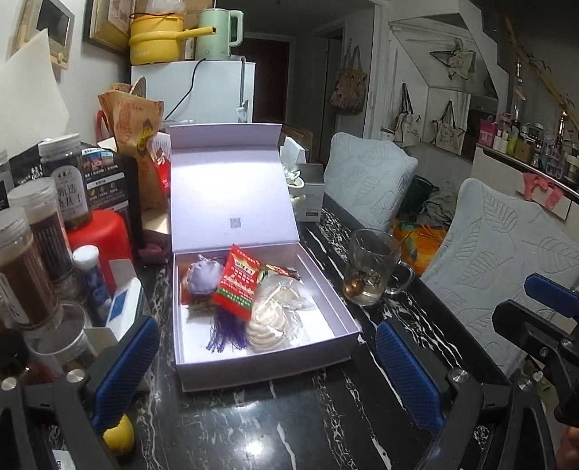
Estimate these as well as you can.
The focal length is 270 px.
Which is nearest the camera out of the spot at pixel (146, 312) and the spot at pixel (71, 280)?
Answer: the spot at pixel (71, 280)
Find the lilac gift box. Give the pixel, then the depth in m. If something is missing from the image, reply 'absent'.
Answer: (344, 338), 0.305 m
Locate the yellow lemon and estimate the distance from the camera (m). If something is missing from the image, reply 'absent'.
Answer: (119, 434), 0.164 m
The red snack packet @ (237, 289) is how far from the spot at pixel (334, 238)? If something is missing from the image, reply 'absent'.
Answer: 0.333 m
